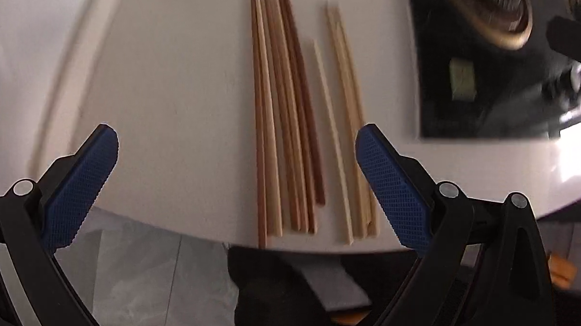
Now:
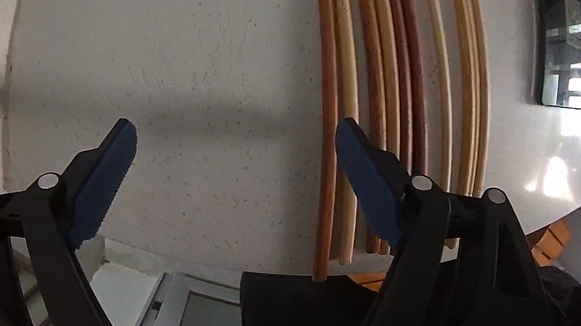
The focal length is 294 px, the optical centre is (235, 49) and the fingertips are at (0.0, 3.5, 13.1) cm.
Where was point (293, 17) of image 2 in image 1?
[242, 98]
